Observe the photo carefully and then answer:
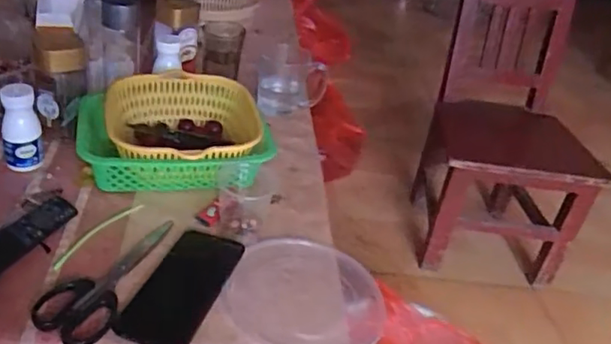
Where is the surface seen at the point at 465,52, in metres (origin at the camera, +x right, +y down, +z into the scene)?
(0.350, -0.269, 1.349)

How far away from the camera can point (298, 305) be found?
2.028 ft

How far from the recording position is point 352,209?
152.8 cm

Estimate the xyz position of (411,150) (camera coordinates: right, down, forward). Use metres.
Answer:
(0.276, -0.060, 1.620)

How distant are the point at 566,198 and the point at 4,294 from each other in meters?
1.054

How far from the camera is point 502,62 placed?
4.474 feet

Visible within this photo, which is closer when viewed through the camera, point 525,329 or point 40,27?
point 40,27

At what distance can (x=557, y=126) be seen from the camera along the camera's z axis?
137.2 cm

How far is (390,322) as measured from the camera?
93.8cm

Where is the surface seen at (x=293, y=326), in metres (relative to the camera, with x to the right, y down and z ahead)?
(-0.014, 0.152, 0.592)

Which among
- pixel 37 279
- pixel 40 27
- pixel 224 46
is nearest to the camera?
pixel 37 279

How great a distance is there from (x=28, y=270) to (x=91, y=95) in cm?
28.2

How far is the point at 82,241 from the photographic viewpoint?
0.632 m

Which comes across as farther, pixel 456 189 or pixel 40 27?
pixel 456 189

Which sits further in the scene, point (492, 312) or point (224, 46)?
point (492, 312)

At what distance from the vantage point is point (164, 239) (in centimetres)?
65.6

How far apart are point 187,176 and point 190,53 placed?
31.5 cm

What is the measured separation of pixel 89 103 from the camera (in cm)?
76.0

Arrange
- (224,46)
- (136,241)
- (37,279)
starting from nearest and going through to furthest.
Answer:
(37,279) → (136,241) → (224,46)

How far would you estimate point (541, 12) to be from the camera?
1324 mm

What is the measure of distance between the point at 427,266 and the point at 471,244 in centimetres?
10.4

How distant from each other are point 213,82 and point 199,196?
18.6 cm

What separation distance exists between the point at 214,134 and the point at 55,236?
0.909 feet
